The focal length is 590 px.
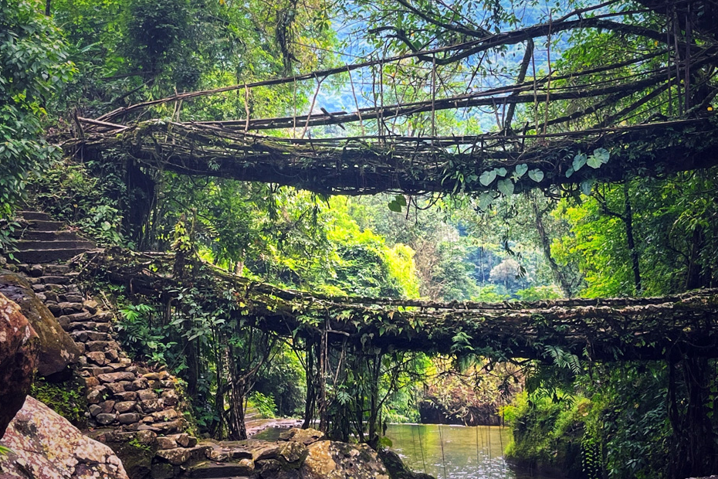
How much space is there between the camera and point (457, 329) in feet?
30.3

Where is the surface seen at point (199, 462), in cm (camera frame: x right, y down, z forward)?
(-216, 302, 792)

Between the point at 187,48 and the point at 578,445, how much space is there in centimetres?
1292

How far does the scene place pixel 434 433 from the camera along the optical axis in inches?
786

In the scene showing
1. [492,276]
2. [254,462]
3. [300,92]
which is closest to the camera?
[254,462]

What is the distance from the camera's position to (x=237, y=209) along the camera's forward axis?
13.7 m

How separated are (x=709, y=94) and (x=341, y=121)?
5760 millimetres

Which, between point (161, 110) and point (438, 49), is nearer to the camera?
point (438, 49)

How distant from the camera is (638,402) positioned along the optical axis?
1111cm

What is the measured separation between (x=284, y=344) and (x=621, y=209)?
7.44 meters

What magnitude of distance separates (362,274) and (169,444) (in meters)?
14.4

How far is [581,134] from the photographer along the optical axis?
869 cm

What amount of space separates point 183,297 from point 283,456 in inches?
130

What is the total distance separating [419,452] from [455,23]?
34.6 ft

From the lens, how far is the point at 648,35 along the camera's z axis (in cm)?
947

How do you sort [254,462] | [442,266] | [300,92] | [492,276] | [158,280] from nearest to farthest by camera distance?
[254,462] → [158,280] → [300,92] → [442,266] → [492,276]

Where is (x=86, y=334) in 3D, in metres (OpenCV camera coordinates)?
(-4.15, 1.44, 8.92)

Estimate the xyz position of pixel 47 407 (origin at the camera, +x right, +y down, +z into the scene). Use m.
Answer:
(-3.44, 1.85, 6.45)

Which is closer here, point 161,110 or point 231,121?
point 231,121

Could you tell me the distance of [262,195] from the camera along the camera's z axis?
45.6ft

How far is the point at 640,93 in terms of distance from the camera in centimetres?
1132

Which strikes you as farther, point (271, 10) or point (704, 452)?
point (271, 10)

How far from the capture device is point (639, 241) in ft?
39.0
